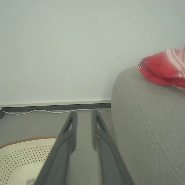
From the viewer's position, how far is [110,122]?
740 mm

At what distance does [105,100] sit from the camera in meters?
0.852

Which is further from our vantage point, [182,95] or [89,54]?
[89,54]

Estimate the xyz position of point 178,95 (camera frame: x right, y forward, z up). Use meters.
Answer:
(0.208, 0.323, -0.006)

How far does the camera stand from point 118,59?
0.704m

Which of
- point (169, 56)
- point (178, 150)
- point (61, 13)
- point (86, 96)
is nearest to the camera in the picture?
point (178, 150)

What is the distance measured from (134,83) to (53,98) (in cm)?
57.6

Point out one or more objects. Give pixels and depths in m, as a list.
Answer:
- sofa [175, 141]: 0.232 m

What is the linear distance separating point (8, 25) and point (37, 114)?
1.780 feet

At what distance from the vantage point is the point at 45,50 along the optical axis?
2.179 feet

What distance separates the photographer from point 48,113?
0.852 m

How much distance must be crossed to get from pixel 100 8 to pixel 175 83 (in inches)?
17.93

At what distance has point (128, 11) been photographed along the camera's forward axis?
1.918 ft

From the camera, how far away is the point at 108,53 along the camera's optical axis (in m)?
0.684

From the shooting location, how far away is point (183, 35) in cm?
64.3

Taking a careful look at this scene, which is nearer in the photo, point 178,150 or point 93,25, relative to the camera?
point 178,150

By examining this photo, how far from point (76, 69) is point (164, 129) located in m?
0.565

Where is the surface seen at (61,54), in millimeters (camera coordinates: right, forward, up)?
(-168, 678, 204)
